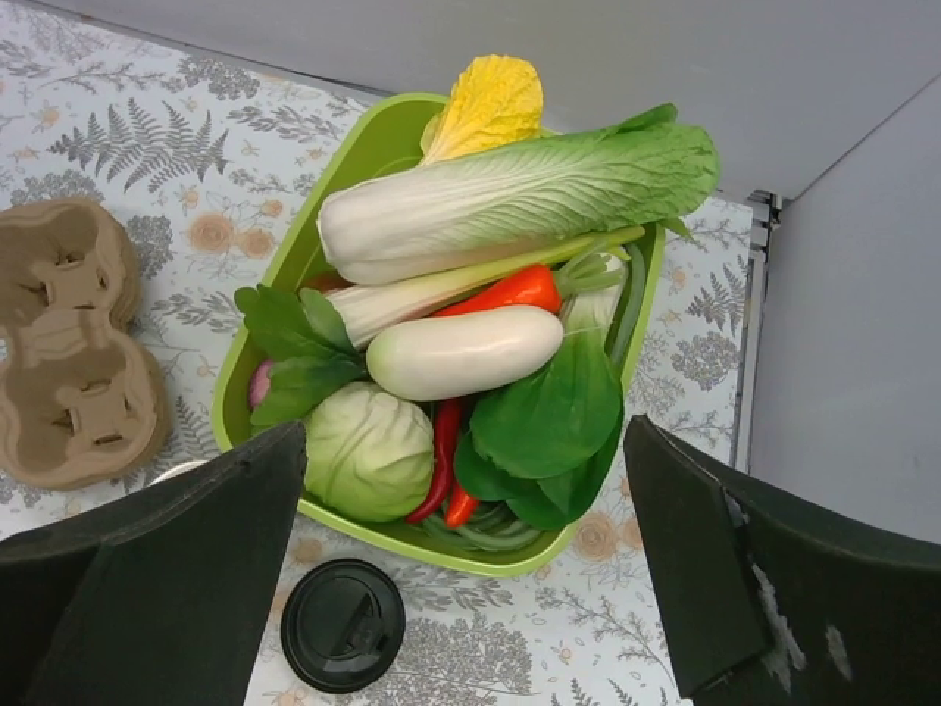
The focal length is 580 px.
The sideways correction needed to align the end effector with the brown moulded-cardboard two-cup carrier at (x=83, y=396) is 298 millimeters to the left.
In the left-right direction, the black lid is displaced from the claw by 96 millimeters to the left.
